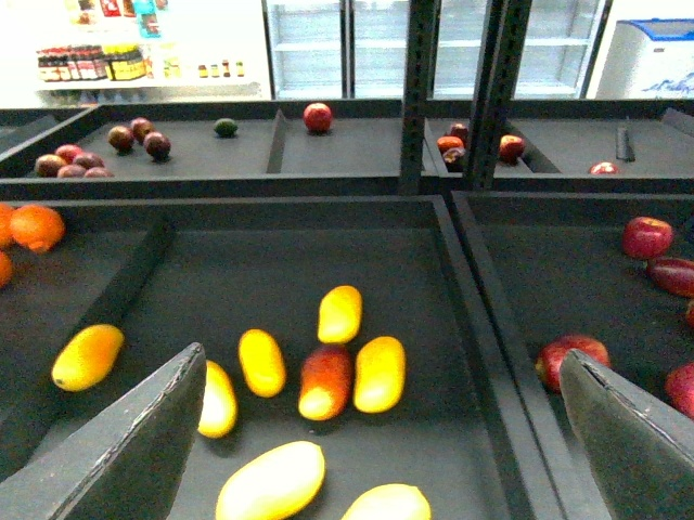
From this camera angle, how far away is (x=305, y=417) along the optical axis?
552mm

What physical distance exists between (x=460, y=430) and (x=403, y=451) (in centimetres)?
7.9

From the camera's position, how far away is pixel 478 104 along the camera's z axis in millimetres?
855

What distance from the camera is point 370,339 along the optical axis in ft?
2.225

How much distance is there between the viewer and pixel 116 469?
0.067 metres

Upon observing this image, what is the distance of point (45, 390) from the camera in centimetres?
55.6

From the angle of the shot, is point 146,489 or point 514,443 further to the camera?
point 514,443

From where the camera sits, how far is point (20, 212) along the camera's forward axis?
2.782ft

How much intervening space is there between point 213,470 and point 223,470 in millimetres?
12

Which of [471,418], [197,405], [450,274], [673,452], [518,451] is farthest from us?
[450,274]

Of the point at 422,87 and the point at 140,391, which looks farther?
the point at 422,87

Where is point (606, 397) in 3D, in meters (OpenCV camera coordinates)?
(0.051, 0.026, 0.084)

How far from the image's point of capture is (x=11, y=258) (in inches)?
32.60

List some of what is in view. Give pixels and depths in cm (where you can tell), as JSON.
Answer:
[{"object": "shelf post", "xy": [418, 86], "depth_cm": 80.6}, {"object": "small dark green avocado", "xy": [225, 127]}]

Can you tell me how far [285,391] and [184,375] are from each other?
0.528 meters

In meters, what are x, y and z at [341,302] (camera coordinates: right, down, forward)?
(-0.010, 0.059, 0.679)

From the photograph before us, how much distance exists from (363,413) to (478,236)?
38.8 cm

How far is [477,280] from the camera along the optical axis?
0.688 m
